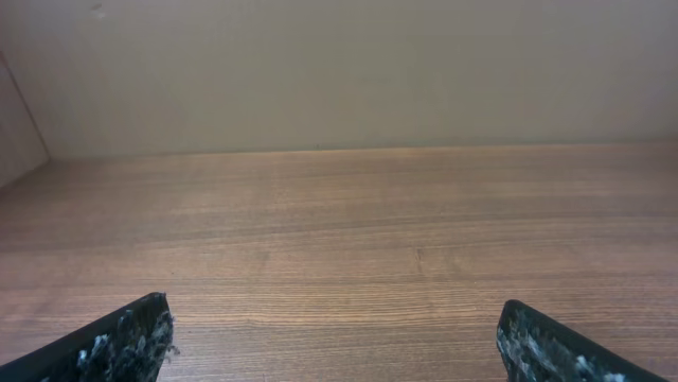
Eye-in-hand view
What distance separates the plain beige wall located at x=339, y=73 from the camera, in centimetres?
57.8 centimetres.

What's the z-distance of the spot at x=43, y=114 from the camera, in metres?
0.609 metres.

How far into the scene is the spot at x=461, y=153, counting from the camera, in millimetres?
596 millimetres.

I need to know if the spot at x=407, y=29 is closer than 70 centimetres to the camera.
Yes.

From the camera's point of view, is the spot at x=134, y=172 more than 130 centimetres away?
No.

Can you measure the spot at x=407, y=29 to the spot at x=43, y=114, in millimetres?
652 millimetres.

